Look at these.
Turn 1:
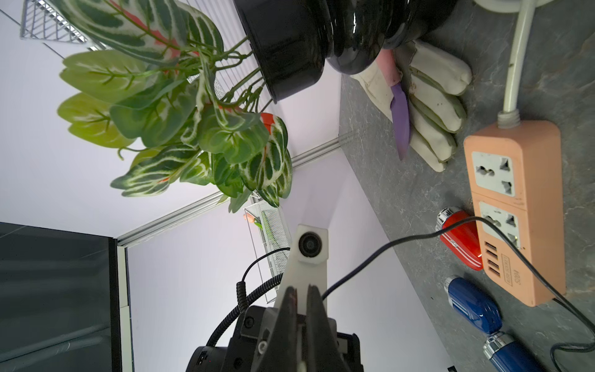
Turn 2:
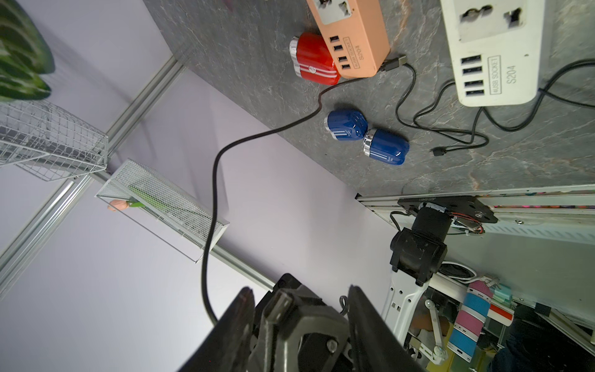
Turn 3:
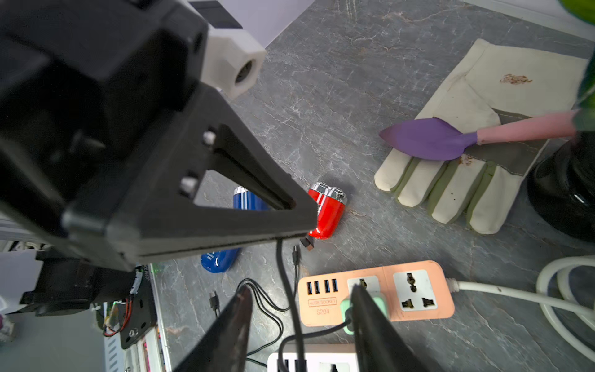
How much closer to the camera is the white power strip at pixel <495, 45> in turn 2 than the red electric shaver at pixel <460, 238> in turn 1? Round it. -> 0.11 m
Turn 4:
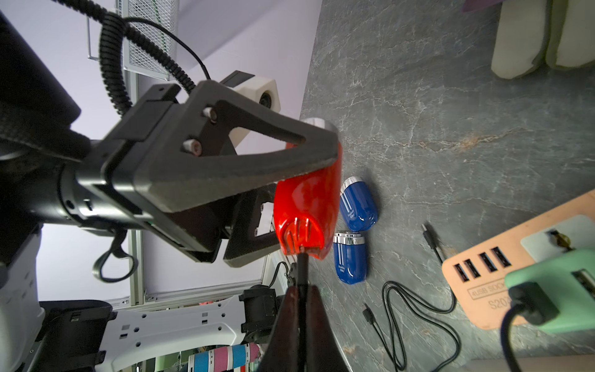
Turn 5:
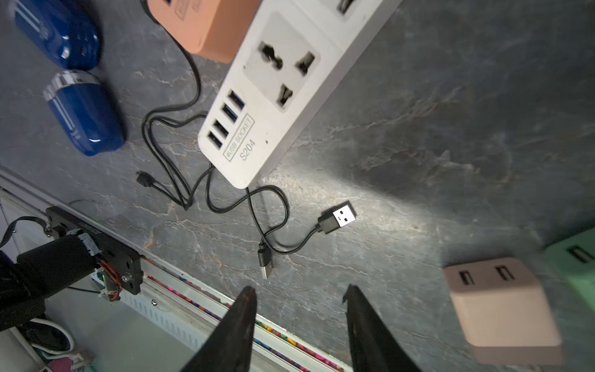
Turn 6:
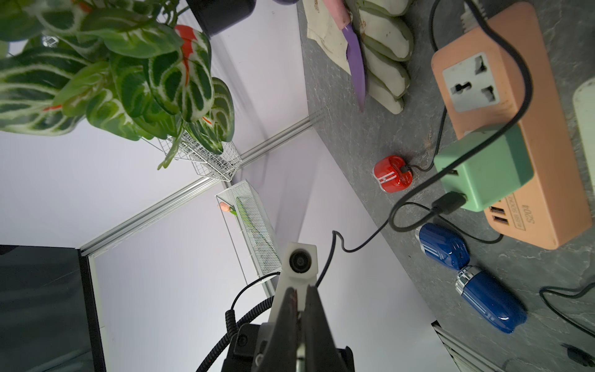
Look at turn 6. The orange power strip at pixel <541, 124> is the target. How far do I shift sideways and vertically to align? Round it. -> right: 0.16 m, up: 0.06 m
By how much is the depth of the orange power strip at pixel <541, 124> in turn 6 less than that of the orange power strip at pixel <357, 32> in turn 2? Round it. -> 0.06 m
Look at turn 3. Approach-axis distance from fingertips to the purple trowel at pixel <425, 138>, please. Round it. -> 0.21 m
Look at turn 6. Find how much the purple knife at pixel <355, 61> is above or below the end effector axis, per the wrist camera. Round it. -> up: 0.10 m
